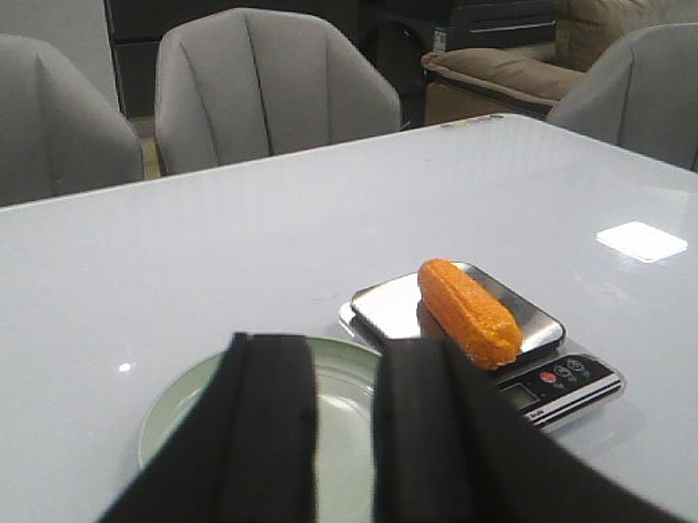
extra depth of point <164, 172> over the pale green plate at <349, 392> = 0.625 m
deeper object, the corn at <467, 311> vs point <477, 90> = Point <477, 90>
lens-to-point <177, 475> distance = 0.078 m
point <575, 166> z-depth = 0.959 m
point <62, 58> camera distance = 1.094 m
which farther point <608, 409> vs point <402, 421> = Point <608, 409>
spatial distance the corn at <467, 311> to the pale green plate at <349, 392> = 0.111 m
